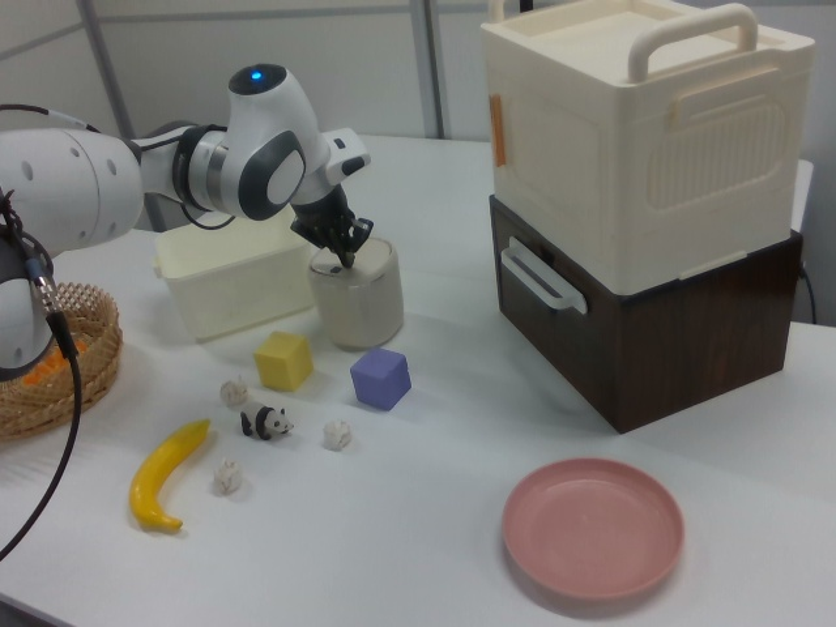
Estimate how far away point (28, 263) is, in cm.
60.6
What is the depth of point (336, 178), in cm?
103.5
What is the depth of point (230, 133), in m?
0.909
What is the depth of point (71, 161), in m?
0.680
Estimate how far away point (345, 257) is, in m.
1.185
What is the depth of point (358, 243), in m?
1.137
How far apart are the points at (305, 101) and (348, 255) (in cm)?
28.8
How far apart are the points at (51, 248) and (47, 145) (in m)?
0.089
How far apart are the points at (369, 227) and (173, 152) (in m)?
0.297
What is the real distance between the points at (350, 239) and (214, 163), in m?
0.297
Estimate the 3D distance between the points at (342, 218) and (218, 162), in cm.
23.5
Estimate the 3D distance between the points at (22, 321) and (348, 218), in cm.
57.5
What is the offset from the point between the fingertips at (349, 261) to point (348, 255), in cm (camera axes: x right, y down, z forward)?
0.0, -0.8, -2.8
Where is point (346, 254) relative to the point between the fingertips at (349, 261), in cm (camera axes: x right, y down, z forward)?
-0.1, -1.0, -3.0
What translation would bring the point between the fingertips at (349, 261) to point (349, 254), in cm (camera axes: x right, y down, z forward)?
0.3, -1.0, -3.2
